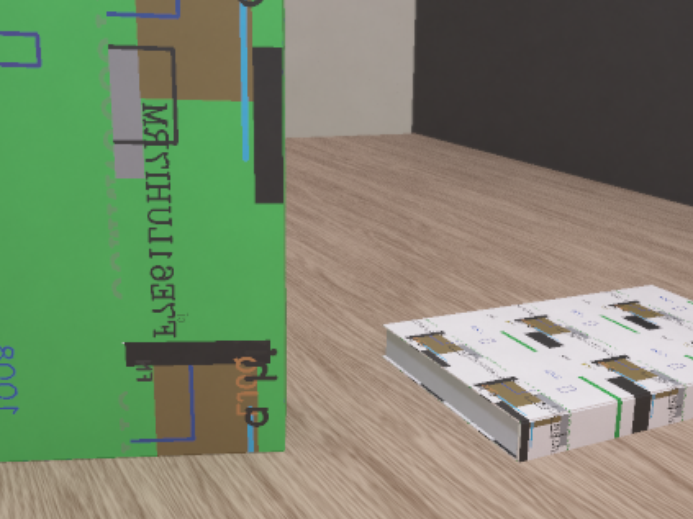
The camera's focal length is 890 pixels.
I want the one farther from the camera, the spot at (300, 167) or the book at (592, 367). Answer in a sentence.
The spot at (300, 167) is the more distant one.
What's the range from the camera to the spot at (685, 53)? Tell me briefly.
Somewhere near 1.038 metres.
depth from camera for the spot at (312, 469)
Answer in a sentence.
I'd estimate 0.436 metres.
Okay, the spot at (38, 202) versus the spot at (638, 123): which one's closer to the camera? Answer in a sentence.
The nearer one is the spot at (38, 202).
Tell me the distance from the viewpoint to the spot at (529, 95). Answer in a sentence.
I'd estimate 1.324 metres.
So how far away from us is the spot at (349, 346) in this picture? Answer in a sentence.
It's 0.594 metres away.
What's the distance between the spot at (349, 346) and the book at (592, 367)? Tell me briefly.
About 0.167 metres apart.
